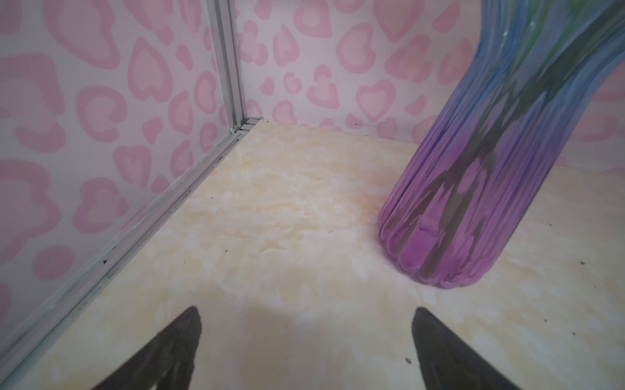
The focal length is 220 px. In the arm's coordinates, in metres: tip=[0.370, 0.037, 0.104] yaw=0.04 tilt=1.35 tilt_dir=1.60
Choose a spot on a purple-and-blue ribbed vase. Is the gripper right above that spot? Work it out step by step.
Purple-and-blue ribbed vase: at (473, 202)
Where the gripper would land: (296, 383)
Error right in the picture ≈ 0.127 m
Error up in the picture ≈ 0.078 m
Picture right, in the arm's axes = (cos(yaw), sin(yaw)) = (cos(0.04), sin(0.04)) = (0.999, 0.040)
Picture up, in the arm's axes = (-sin(yaw), cos(yaw)) = (-0.040, 0.999)
Move = error right × picture right + error up × picture up = 0.127 × (0.999, 0.040) + 0.078 × (-0.040, 0.999) = (0.124, 0.083) m
Target = tip + move = (0.370, 0.037) + (0.124, 0.083) = (0.494, 0.120) m
Distance to move = √(0.124² + 0.083²) = 0.149 m
Lined up (within 0.02 m)? 0.149 ≥ 0.02, so no
